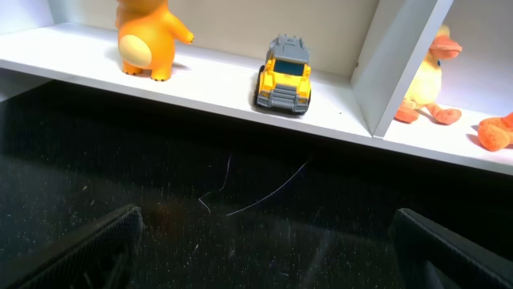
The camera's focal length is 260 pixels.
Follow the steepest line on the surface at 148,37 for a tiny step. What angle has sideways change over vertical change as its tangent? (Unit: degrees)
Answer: roughly 27°
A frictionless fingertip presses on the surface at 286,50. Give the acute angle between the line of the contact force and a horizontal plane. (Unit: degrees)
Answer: roughly 77°
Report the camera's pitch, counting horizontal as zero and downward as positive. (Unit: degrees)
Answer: roughly 36°
